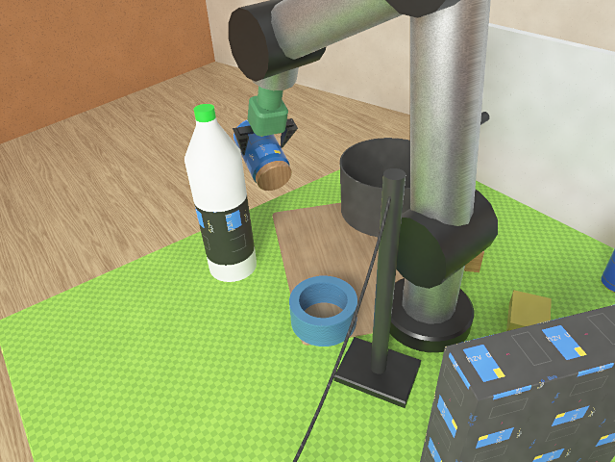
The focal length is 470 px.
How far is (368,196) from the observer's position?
2.888 ft

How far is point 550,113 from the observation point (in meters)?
1.00

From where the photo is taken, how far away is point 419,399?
654mm

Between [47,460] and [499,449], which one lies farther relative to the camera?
[47,460]

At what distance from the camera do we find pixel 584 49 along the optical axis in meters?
0.90

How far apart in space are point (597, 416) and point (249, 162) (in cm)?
67.9

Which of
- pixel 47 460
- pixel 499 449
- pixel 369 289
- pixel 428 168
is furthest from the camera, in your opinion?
pixel 369 289

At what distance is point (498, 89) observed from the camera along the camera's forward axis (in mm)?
1076

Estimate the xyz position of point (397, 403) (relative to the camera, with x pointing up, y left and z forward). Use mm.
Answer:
(-234, -122, 644)

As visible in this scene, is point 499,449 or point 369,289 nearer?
point 499,449

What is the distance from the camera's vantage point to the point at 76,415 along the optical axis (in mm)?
657

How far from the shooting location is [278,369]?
0.70 metres

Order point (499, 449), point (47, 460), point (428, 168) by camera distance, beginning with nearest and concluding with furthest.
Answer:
point (499, 449), point (428, 168), point (47, 460)

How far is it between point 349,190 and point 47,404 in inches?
23.71

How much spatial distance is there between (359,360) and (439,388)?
28.5 centimetres

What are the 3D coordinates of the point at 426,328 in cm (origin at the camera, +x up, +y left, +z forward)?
(-14.5, -17.6, 70.4)

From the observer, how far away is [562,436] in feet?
1.40

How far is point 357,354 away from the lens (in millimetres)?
699

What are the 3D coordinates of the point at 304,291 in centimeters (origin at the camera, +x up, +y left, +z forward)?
(-9.6, 0.5, 76.2)

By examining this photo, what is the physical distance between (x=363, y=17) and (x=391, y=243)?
0.874ft

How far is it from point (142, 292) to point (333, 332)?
359 mm

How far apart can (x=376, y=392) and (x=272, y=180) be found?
1.441 feet
